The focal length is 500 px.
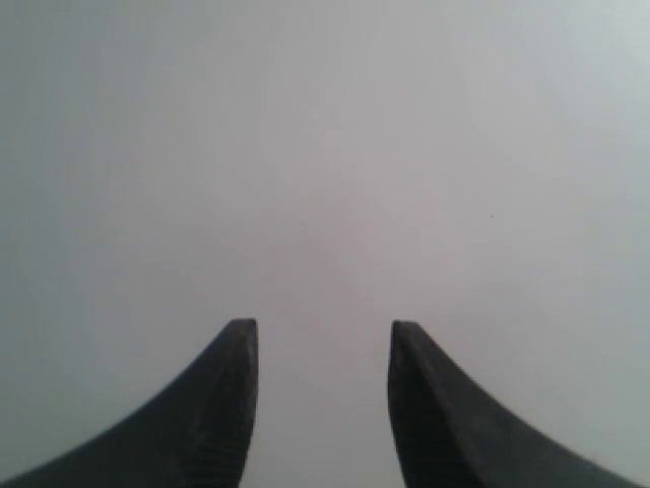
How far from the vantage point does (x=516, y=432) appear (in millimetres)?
73

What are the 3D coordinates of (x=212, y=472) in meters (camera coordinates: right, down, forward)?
(-0.017, 0.039, 0.078)

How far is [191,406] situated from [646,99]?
0.366 m

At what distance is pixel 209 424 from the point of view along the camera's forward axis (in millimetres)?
77

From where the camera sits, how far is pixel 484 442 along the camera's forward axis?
0.230ft

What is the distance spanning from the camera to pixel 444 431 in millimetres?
76

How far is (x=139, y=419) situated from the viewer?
74 millimetres

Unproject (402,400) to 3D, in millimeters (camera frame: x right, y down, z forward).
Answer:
(16, 36, 103)

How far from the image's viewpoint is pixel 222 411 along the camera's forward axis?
0.085 meters

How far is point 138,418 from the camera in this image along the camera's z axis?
0.243 ft

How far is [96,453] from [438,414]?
50mm

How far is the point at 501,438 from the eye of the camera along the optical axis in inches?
2.81

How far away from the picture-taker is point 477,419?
77 millimetres

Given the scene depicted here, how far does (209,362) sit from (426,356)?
41mm

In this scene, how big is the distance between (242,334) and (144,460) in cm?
4.1

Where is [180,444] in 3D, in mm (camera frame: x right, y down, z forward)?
(-19, 30, 68)
